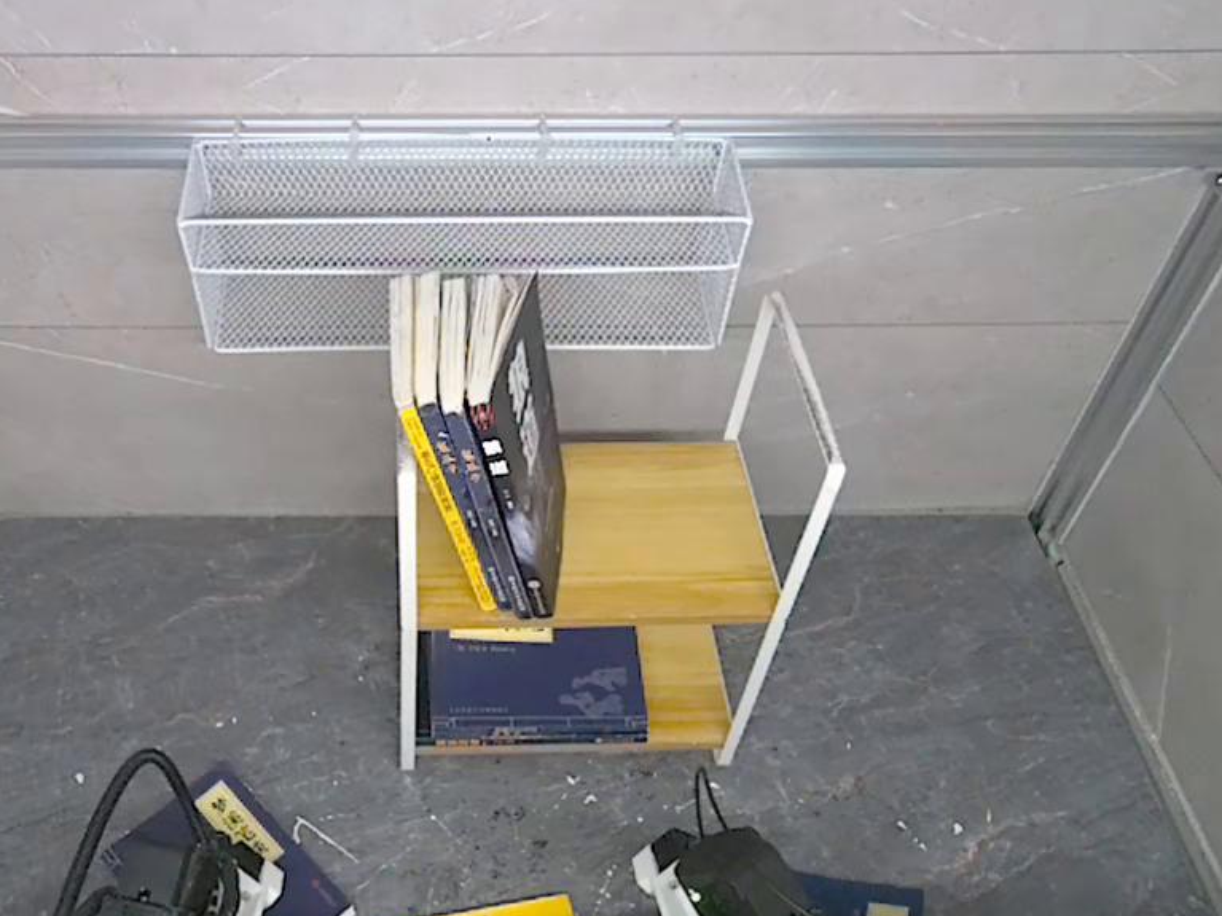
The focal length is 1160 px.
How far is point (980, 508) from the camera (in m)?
1.28
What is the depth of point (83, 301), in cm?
107.4
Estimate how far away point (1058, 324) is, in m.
1.10
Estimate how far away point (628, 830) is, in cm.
100.0
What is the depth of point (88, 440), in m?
1.19
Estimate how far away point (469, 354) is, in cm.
76.3
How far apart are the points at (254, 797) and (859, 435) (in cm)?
70.2
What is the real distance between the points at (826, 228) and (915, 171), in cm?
8.2
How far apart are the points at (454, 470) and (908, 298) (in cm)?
55.4
